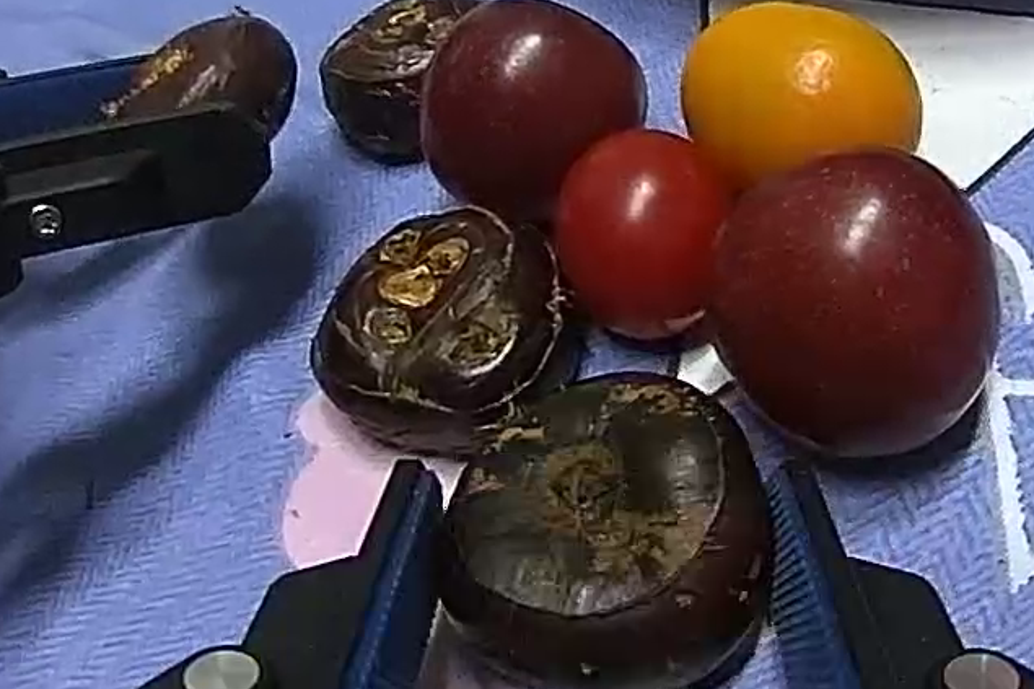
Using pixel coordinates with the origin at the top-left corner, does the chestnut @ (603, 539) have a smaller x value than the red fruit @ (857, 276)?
Yes
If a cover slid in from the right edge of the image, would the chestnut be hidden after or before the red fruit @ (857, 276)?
After
